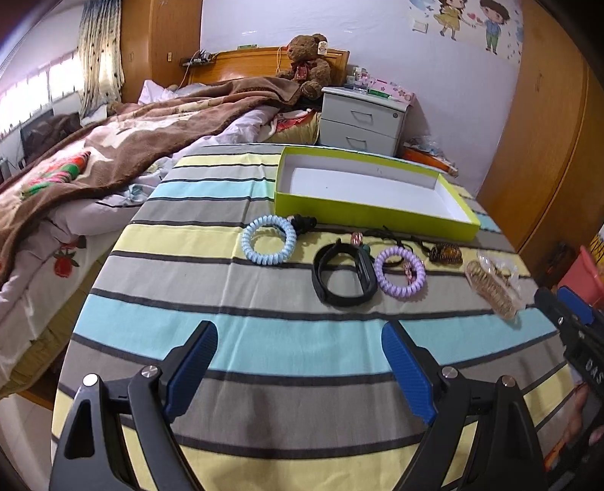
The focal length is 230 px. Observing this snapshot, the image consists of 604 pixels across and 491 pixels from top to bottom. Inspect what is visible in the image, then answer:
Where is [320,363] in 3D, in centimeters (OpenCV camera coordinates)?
(1.3, 8.2, 14.7)

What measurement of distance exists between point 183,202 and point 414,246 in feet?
0.953

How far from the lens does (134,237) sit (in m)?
0.216

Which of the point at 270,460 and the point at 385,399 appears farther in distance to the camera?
the point at 385,399

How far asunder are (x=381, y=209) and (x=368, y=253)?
0.054m

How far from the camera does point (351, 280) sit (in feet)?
0.676

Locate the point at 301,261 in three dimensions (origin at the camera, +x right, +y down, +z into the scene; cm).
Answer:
(-0.1, 1.5, 21.6)

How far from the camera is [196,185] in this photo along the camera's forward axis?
302 mm

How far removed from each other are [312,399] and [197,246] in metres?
0.174

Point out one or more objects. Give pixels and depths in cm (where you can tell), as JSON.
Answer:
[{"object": "grey nightstand", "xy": [362, 122], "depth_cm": 96.1}, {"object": "shallow green box", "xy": [373, 212], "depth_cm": 24.6}, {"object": "striped cloth", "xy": [241, 340], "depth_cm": 15.4}, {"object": "brown clip", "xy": [446, 253], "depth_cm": 23.6}, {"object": "teddy bear", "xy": [308, 61], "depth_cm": 99.7}, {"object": "purple coil band", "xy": [400, 273]}]

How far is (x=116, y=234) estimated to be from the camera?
0.407 metres

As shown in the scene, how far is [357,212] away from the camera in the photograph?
246mm

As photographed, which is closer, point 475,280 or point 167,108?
point 475,280

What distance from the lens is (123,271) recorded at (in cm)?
18.2

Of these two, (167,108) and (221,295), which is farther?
(167,108)

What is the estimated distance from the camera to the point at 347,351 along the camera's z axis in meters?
0.156

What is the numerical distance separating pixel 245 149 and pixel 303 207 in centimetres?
24.5

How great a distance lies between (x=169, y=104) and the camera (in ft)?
3.401
